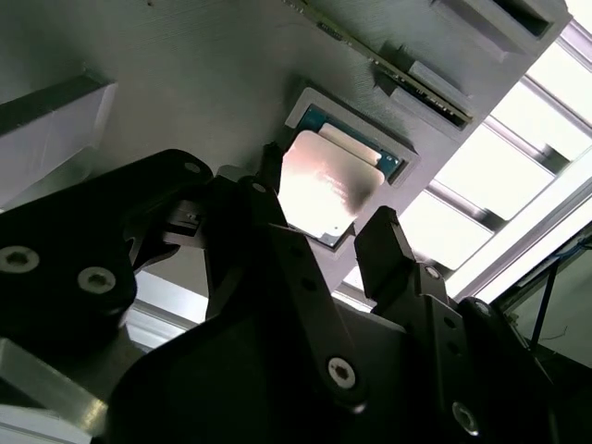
Prompt: What's the camera's distance to the surface at (382,55)? A rough figure will do.
Response: I'd estimate 0.14m.

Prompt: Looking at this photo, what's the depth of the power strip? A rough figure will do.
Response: The camera can't see the power strip from here.

Prompt: Please report the distance between the lens and the surface at (460,379). A rough figure will do.
Response: Its depth is about 0.08m.

Prompt: Under 0.06m from the camera, the cpu? Return a boolean.
Response: false

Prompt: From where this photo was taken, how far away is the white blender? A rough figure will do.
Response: There isn't a white blender in this view.

